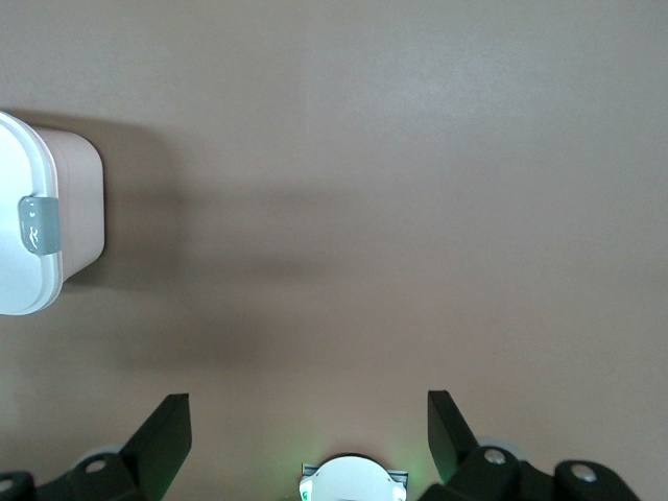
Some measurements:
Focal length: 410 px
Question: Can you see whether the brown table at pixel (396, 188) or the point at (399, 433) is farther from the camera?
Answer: point at (399, 433)

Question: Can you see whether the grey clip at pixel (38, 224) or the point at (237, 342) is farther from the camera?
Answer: point at (237, 342)

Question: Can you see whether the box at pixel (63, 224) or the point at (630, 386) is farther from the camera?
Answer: point at (630, 386)

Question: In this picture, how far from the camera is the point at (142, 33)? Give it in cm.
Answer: 53.0

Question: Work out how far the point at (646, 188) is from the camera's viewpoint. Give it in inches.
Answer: 21.4

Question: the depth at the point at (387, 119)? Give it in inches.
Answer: 21.3

